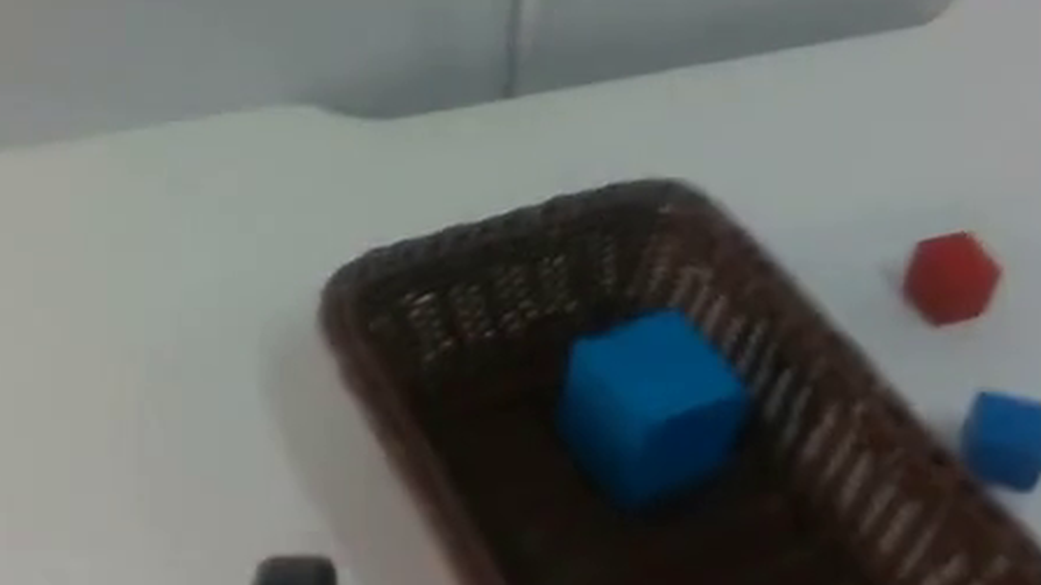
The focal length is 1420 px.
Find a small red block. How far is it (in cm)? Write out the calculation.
Pixel: (951, 273)
Edge pixels: (951, 234), (951, 322)
Size in pixels = 322 - 234 = 88 px
Real size ≈ 4.1 cm
Distance = focal length * real size / size in pixels = 1420 * 4.1 / 88 = 66.2 cm
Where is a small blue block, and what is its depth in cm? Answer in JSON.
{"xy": [1009, 439], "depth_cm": 58.5}
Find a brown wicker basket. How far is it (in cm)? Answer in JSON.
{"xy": [508, 273], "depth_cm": 62.0}
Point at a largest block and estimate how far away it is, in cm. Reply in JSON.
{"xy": [648, 404], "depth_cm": 54.6}
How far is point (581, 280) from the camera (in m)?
0.639
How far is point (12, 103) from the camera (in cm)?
73.5
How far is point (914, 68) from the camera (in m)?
0.818
